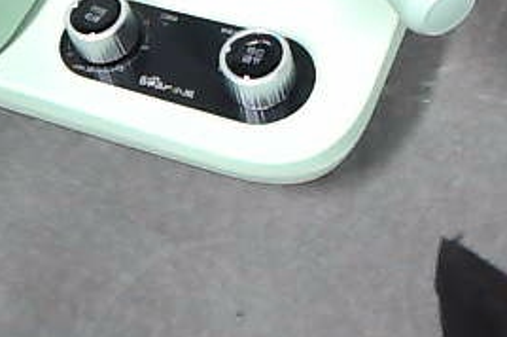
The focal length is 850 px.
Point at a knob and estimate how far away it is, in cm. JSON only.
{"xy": [103, 23], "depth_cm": 41.1}
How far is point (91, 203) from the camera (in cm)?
44.2
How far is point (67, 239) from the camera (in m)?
0.433
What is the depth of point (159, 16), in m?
0.431
